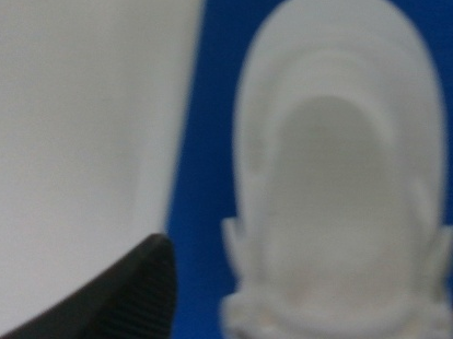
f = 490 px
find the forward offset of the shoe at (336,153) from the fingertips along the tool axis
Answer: 2.3 centimeters.
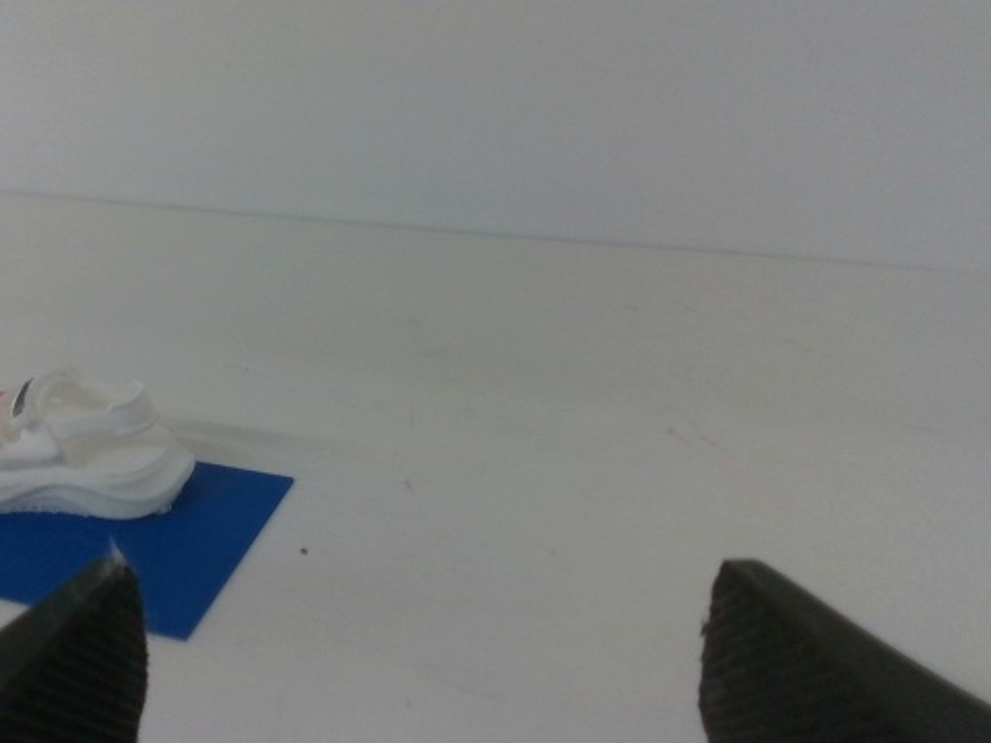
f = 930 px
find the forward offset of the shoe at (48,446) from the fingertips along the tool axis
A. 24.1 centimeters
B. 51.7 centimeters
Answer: A.
